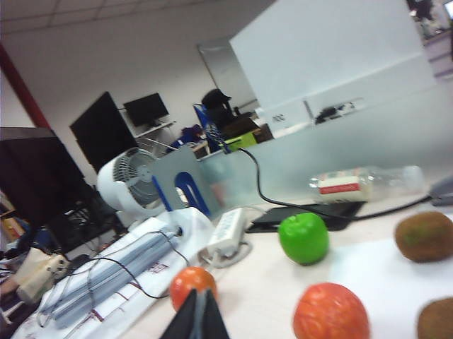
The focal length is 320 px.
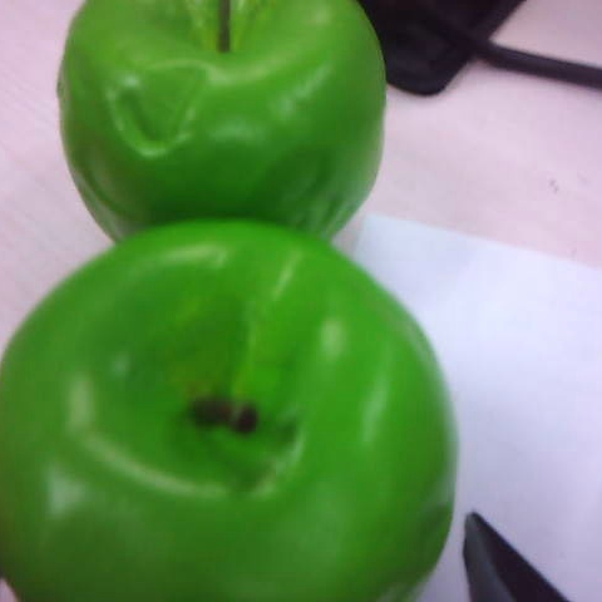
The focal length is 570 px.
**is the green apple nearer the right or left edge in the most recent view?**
Left.

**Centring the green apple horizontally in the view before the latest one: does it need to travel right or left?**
Left.

